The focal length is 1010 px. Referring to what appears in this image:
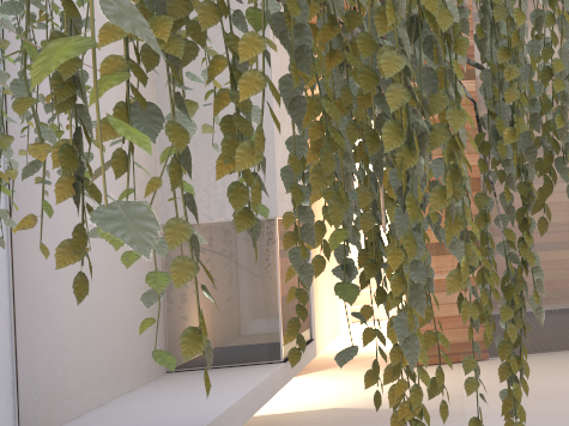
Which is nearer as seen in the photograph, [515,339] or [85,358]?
[515,339]

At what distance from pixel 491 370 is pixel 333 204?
2.46 m

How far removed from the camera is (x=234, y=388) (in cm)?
326

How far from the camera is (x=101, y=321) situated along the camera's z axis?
332cm

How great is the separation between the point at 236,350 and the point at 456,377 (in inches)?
25.9

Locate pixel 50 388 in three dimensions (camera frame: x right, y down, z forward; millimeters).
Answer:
(-621, 507, 3335)

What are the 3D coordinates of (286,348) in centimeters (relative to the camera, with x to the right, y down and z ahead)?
(2, 41, 324)

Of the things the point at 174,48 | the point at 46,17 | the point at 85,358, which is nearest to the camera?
the point at 174,48

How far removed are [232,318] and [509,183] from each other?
2151mm

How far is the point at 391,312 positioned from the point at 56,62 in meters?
2.76

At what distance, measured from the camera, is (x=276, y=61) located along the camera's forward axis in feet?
10.7

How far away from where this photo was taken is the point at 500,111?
1.18m

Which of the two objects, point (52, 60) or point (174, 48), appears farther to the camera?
point (174, 48)

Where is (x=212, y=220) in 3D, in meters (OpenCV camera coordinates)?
(-0.20, 0.02, 3.28)

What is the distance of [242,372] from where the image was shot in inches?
128

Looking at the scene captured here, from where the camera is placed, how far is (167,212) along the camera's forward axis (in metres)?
3.30

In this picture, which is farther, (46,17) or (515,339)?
(46,17)

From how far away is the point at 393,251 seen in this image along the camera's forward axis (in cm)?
107

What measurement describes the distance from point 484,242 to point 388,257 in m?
0.20

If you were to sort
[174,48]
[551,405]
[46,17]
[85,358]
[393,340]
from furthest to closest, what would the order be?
[85,358] → [551,405] → [46,17] → [393,340] → [174,48]

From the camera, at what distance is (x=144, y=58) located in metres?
0.84

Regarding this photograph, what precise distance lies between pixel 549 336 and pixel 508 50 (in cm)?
218

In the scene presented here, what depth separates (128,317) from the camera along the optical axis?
3309mm
